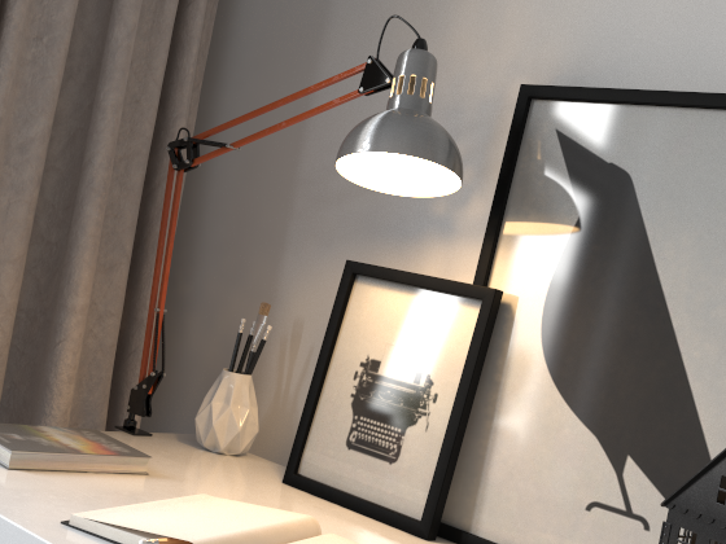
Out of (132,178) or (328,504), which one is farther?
(132,178)

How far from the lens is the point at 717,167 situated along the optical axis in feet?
4.60

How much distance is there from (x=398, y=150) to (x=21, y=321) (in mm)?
781

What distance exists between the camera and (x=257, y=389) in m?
1.90

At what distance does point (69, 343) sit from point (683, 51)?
996 mm

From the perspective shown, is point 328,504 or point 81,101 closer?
point 328,504

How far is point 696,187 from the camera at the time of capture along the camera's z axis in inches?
55.7

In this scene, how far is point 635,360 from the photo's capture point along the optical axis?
4.65 ft

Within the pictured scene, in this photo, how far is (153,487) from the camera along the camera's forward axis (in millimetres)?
1448

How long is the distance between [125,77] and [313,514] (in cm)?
77

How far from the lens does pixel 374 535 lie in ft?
4.77

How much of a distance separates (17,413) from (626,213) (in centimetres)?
101

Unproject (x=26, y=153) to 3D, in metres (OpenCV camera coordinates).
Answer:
(-0.52, -0.18, 1.75)

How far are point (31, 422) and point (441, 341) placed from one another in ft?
2.28

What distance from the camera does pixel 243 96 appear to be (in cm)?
200

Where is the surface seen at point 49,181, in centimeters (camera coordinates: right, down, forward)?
(-52, -15, 186)

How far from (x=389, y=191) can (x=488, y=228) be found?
14cm

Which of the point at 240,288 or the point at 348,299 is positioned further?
the point at 240,288

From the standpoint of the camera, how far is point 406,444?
1552mm

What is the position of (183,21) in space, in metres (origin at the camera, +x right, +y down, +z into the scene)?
(-0.31, -0.43, 1.96)

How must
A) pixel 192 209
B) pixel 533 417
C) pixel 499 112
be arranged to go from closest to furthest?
pixel 533 417 < pixel 499 112 < pixel 192 209

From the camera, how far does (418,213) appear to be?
173 centimetres

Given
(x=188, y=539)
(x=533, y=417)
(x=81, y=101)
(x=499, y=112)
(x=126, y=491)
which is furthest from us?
(x=81, y=101)
